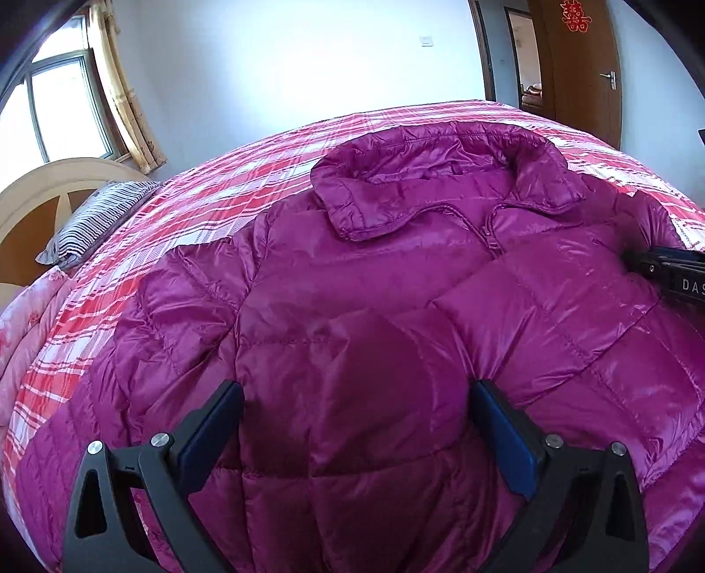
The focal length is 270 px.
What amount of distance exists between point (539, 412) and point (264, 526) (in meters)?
0.11

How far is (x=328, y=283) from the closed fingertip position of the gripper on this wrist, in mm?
53

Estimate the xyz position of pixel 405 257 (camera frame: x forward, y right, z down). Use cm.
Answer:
(15.9, 2.8, -2.7)

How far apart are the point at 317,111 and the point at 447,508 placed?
2177 millimetres

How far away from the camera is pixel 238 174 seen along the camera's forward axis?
1.701ft

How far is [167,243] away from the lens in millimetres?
337

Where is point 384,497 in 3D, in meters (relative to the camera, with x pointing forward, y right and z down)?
(0.074, 0.009, 0.065)

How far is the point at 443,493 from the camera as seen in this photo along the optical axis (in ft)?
0.24

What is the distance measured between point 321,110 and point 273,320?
6.801ft

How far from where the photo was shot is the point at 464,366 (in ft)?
0.33

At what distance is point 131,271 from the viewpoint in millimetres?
316

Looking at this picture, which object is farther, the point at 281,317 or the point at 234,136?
the point at 234,136

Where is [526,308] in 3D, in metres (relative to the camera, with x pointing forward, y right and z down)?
(0.109, 0.079, 0.003)

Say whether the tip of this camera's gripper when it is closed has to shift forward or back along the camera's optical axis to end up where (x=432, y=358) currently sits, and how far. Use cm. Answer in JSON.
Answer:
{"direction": "back", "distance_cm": 2.6}

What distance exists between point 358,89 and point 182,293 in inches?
81.51

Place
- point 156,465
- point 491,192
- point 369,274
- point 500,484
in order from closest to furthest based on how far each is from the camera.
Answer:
point 156,465 → point 500,484 → point 369,274 → point 491,192

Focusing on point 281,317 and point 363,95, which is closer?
point 281,317

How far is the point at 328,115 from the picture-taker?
5.412 ft

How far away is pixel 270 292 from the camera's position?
0.514ft

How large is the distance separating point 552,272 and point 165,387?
0.22m

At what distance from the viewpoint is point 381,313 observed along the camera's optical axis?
0.421 feet

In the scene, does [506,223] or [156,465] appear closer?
[156,465]

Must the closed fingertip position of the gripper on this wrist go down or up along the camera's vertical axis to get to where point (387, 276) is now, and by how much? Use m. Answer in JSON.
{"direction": "up", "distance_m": 0.049}

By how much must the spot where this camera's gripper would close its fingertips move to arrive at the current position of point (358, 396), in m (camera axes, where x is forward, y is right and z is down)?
(-0.032, 0.001, 0.000)

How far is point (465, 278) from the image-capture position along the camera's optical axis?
135 mm

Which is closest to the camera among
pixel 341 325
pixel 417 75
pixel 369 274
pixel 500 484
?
pixel 500 484

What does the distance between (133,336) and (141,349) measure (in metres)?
0.02
